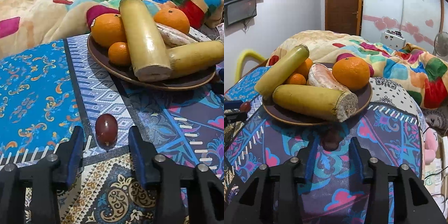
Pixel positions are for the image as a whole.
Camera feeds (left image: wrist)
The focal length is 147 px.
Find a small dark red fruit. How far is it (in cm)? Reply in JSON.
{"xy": [106, 132], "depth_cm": 11.4}
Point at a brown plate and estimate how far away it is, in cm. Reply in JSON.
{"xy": [106, 62], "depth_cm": 16.7}
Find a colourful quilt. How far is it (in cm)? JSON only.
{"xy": [49, 11], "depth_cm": 39.6}
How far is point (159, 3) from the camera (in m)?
0.511
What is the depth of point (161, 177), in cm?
5.9
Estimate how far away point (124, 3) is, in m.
0.155
